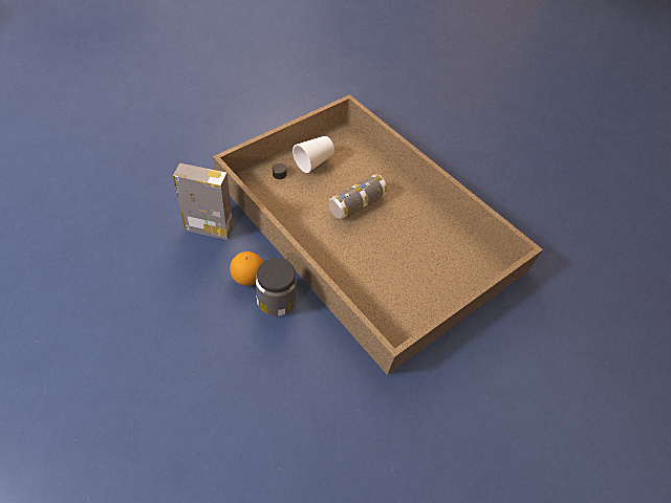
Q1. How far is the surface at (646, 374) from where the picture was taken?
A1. 101.3 cm

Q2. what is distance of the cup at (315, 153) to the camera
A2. 120.7 cm

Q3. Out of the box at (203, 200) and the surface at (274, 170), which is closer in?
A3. the box at (203, 200)

